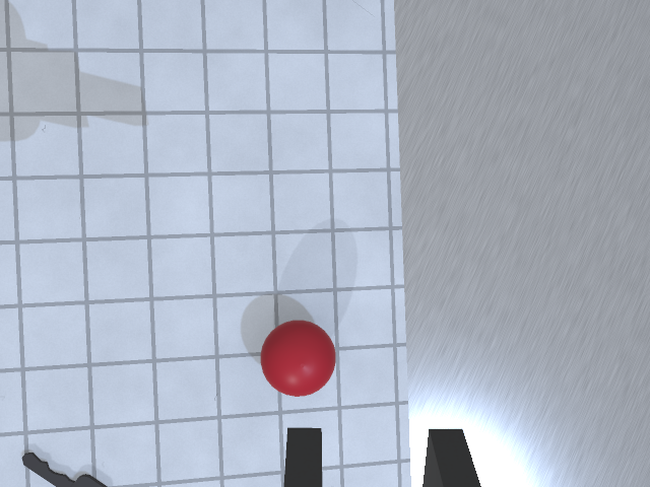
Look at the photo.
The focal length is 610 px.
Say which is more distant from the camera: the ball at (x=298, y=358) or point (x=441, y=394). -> point (x=441, y=394)
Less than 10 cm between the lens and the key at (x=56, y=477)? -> nope
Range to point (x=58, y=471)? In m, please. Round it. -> 0.32
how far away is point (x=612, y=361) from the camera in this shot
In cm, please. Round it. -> 37
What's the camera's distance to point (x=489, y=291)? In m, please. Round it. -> 0.36
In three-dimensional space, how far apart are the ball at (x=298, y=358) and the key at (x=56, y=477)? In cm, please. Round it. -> 15
